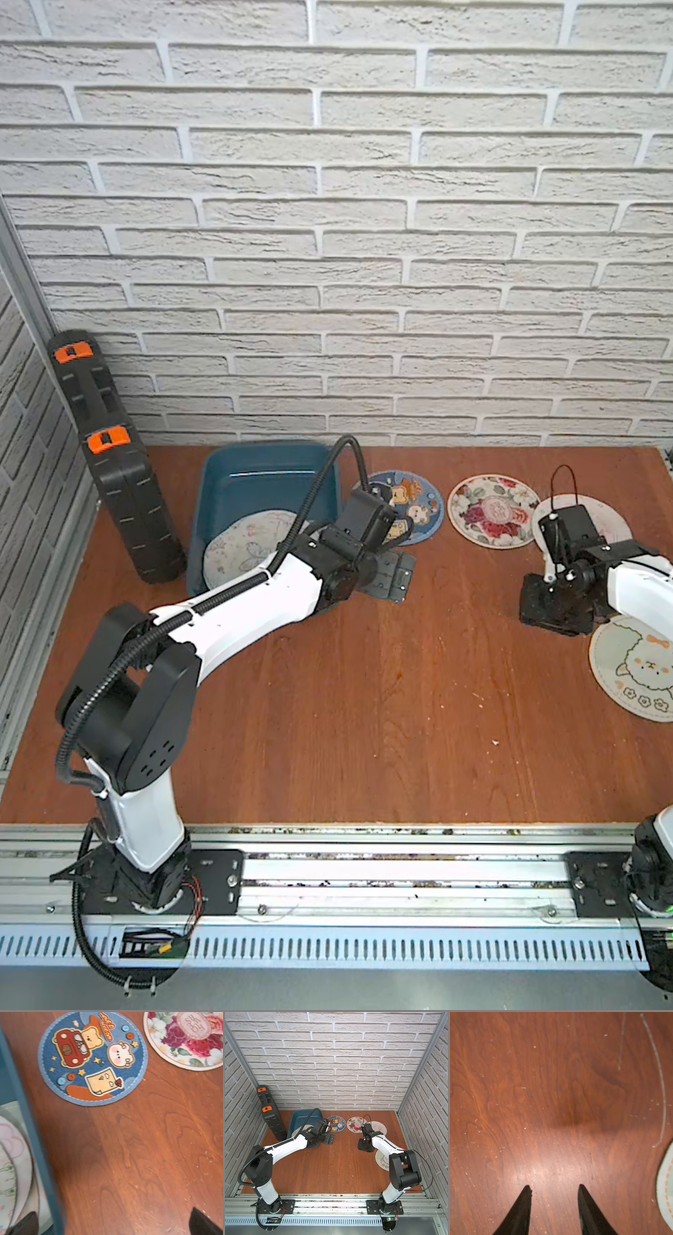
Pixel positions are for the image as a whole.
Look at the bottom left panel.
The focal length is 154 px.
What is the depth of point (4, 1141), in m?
0.202
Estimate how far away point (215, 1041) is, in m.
0.275
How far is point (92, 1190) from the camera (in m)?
0.211
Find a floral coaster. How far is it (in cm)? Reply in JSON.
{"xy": [190, 1027], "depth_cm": 28.1}
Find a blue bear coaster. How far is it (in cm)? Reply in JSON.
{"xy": [92, 1055], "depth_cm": 26.2}
